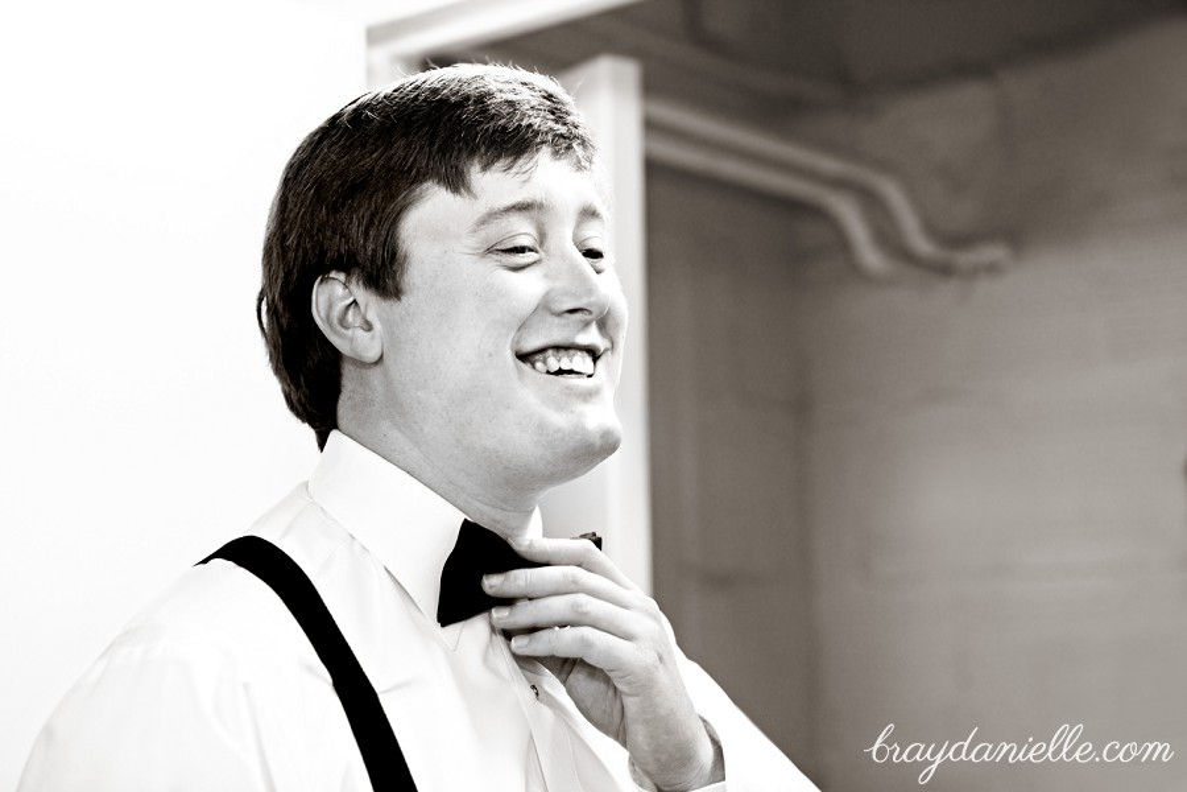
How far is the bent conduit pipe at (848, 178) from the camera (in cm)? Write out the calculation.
Opposite edges: (643, 100), (974, 276)
Actual size ≈ 32.3 cm
Size in pixels = √((974 − 643)² + (276 − 100)²) = 375 px
Focal length ≈ 5140 px
Distance from the camera = focal length × actual size ÷ size in pixels = 5140 × 32.3 ÷ 375 = 442.7 cm
